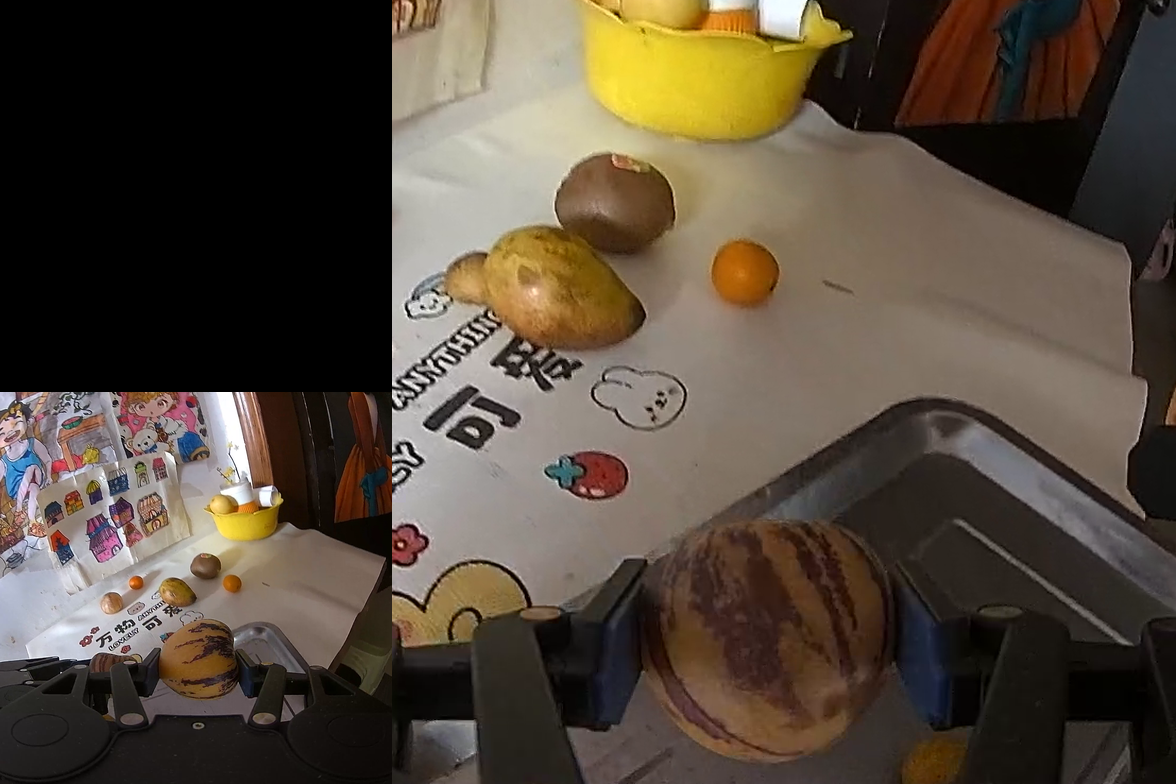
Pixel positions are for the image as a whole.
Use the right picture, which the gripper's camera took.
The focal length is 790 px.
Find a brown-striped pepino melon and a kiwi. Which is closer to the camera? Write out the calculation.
Brown-striped pepino melon: at (764, 610), depth ≈ 12.4 cm
Kiwi: at (613, 201), depth ≈ 40.3 cm
Comparison: 12.4 < 40.3
Answer: brown-striped pepino melon
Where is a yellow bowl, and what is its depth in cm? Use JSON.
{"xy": [705, 66], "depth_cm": 49.8}
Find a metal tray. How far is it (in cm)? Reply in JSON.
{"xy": [1031, 502], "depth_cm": 32.8}
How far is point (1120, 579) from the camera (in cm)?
30.1
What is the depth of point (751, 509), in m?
0.282
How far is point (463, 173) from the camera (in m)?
0.465
